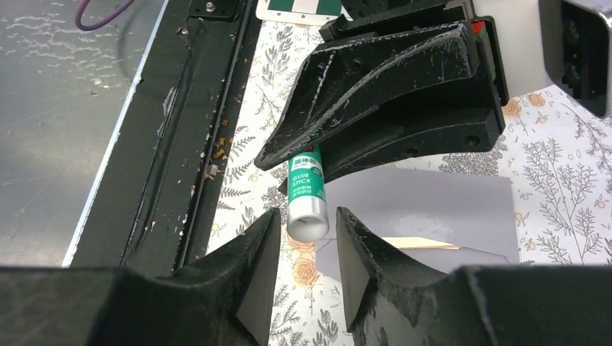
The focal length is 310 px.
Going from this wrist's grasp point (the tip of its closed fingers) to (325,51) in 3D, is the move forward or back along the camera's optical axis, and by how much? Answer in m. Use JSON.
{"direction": "forward", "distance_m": 0.034}

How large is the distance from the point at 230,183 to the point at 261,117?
0.096 m

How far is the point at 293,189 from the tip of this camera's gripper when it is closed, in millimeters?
14

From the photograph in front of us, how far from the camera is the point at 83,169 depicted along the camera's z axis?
1.282 feet

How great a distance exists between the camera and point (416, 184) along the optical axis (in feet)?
1.209

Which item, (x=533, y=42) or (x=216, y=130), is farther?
(x=216, y=130)

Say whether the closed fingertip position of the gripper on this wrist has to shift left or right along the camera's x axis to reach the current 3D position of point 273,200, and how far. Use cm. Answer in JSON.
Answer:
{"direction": "left", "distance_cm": 4.2}

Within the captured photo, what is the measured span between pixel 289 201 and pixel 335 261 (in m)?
0.209

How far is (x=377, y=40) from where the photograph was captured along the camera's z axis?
15.6cm

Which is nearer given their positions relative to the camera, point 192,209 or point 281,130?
point 281,130

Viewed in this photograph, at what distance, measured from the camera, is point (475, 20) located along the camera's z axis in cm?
13.6

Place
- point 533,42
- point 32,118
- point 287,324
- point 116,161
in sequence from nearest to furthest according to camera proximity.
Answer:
point 533,42 < point 287,324 < point 116,161 < point 32,118

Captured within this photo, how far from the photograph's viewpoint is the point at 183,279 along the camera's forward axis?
6.8cm

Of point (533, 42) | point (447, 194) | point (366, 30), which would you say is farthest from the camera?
point (447, 194)

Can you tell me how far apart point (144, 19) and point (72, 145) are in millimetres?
221

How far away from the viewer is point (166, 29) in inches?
18.26

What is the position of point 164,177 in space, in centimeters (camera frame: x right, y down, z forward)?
(-17.9, 0.1, 38.5)

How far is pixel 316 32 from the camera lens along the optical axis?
45.4 centimetres

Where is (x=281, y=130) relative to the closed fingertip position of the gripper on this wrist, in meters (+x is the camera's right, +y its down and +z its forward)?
(-0.015, -0.045, 0.035)

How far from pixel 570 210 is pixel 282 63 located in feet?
1.311

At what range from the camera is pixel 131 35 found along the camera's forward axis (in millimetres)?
464

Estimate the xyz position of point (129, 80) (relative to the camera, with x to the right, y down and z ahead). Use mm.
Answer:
(-252, -135, 435)

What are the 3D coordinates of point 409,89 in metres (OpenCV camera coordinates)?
(0.048, -0.042, 0.149)

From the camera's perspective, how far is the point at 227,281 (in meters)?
0.066

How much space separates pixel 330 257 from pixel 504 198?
21.4cm

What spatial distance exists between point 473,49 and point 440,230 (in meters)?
0.258

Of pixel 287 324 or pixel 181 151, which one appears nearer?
pixel 287 324
